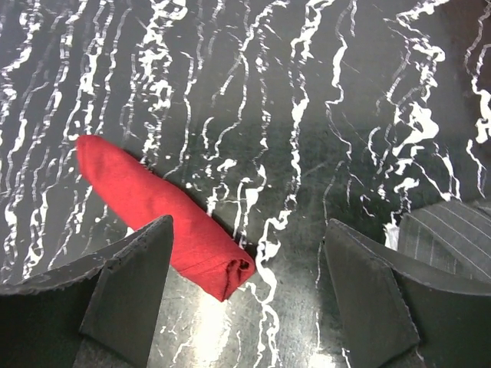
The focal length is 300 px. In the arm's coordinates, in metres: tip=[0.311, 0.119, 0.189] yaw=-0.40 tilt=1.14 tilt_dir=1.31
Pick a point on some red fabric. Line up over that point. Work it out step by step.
Red fabric: pixel (207, 257)
Going straight down, the gripper lands at: (297, 245)
Error right in the image ≈ -0.082 m
Error up in the image ≈ -0.011 m
Image right, in the arm's axes = (cos(yaw), sin(yaw)) = (cos(-0.40), sin(-0.40)) = (0.921, -0.389)
Image up, in the arm's axes = (-sin(yaw), cos(yaw)) = (0.389, 0.921)
Move = error right × image right + error up × image up = -0.082 × (0.921, -0.389) + (-0.011) × (0.389, 0.921) = (-0.080, 0.022) m
New position = tip + move = (0.311, 0.119) + (-0.080, 0.022) = (0.231, 0.141) m
Length of the move = √((-0.080)² + 0.022²) = 0.083 m
Lined up to begin with (within 0.02 m)? 0.083 ≥ 0.02, so no
